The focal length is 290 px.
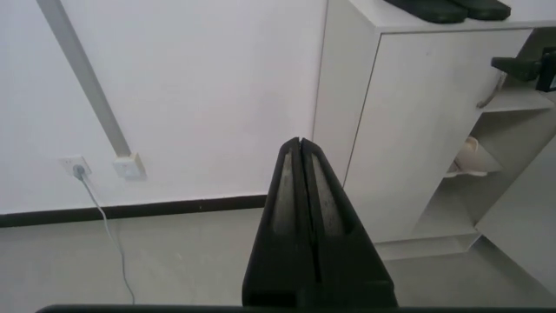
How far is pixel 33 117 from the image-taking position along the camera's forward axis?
0.62 meters

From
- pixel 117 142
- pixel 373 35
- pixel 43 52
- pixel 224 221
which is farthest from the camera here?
pixel 224 221

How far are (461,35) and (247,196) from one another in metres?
0.67

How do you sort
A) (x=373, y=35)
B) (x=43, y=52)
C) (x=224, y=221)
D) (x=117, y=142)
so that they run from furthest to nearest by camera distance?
(x=224, y=221), (x=117, y=142), (x=43, y=52), (x=373, y=35)

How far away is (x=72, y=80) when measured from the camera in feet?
1.89

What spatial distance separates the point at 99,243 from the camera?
0.82 meters

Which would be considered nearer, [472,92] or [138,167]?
[472,92]

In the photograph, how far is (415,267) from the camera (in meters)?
0.81

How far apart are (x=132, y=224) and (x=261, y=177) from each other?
0.42 metres

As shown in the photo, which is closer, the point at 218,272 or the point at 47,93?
the point at 47,93

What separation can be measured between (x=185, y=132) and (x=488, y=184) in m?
0.78

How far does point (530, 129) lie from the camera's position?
59.5 centimetres

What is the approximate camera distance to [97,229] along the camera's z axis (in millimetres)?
841

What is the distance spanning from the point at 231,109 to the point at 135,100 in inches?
8.30

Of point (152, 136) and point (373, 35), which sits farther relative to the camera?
point (152, 136)

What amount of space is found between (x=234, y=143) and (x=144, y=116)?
0.22m

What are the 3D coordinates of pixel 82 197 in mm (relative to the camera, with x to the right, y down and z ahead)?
(-548, 110, 795)

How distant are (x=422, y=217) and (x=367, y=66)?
574 mm

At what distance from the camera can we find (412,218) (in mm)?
669

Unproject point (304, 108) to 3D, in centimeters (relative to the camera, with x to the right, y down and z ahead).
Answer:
(7.0, -12.4, 68.8)

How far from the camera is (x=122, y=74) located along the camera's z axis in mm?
583

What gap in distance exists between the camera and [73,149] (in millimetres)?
686

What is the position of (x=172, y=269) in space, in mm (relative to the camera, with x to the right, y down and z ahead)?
(-288, 306, 782)
